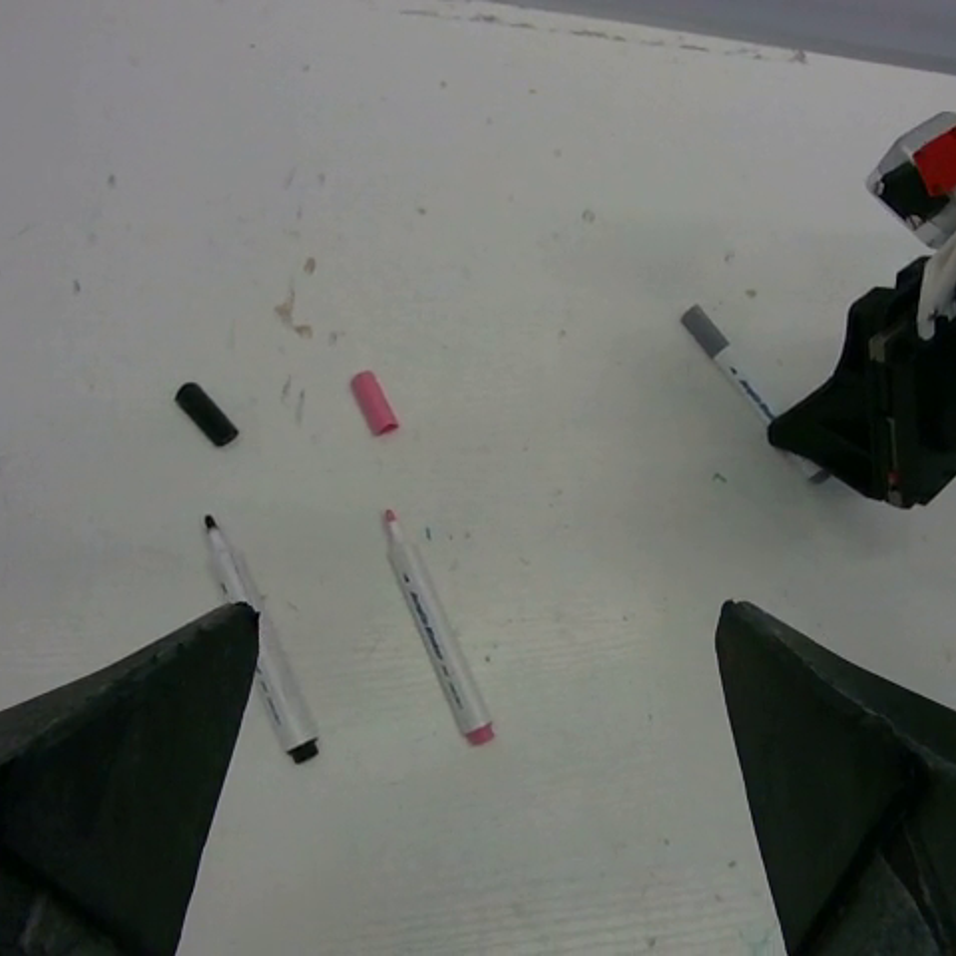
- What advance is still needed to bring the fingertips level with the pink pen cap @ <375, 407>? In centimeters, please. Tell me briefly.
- 19.3 cm.
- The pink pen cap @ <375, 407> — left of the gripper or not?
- yes
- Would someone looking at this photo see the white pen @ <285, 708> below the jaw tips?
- Yes.
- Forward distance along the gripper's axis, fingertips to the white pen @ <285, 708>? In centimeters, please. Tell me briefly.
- Around 6.2 cm forward.
